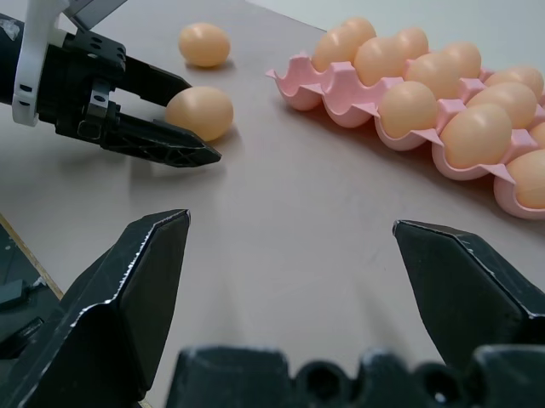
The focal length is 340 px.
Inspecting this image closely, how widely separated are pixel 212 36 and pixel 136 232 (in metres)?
0.299

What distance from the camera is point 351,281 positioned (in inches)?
7.31

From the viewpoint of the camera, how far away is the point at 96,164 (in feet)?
0.798

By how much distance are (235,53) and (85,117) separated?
0.745 ft

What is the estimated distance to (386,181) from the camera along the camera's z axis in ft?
0.801

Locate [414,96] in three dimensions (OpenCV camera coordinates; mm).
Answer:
(99, -72, 227)

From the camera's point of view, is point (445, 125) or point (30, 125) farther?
point (445, 125)

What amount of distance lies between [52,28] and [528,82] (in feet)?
1.071

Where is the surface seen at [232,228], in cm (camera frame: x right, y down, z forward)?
(-2.2, 1.6, 20.8)

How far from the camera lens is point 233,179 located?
0.783 ft

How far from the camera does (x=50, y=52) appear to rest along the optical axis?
181 mm

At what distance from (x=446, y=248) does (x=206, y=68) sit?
33.1 cm

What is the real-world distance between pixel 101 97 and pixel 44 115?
39 mm

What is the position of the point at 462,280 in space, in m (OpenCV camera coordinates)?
(0.041, 0.017, 0.071)

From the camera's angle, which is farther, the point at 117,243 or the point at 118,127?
the point at 118,127

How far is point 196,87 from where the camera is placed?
24.6 cm

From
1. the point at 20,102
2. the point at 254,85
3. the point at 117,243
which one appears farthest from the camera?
the point at 254,85

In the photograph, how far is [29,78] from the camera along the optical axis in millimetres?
177

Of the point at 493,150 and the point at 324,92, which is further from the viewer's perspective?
the point at 324,92

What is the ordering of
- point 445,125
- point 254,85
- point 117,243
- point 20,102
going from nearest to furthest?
point 117,243 < point 20,102 < point 445,125 < point 254,85

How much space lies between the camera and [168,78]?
26.4 centimetres

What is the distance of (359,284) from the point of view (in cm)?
18.5

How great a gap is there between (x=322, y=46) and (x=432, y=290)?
0.267 m
